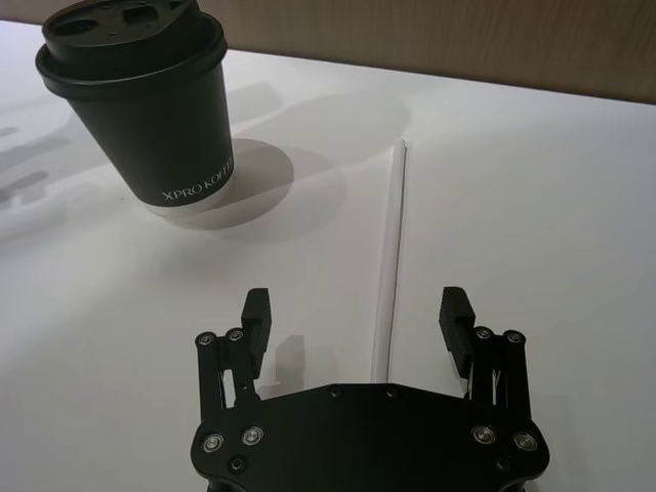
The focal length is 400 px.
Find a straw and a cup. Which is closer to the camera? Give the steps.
Straw: at (394, 236), depth ~ 23.5 cm
Cup: at (144, 101), depth ~ 18.1 cm
Depths: 18.1 < 23.5
Closer: cup
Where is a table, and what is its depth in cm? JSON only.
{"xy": [534, 155], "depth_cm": 28.0}
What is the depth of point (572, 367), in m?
0.18
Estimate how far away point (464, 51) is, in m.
0.34
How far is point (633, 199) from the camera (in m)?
0.25
